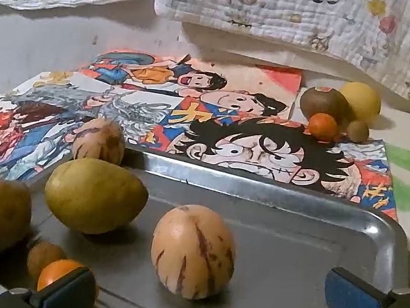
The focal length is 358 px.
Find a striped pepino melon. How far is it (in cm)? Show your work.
Position in the image: (193, 252)
Endpoints: (192, 204), (192, 300)
Span in the image = 300 - 204 = 96 px
Physical span ≈ 5.4 cm
Depth = focal length * physical span / span in the image = 358 * 5.4 / 96 = 20.1 cm
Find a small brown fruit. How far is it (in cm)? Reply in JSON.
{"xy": [44, 257], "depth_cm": 19.6}
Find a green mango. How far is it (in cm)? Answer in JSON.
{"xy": [95, 196], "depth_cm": 22.3}
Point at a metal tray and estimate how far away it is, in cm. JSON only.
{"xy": [301, 199], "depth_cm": 28.1}
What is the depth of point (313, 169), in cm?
35.1
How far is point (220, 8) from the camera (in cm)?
49.7
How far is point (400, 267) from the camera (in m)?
0.207
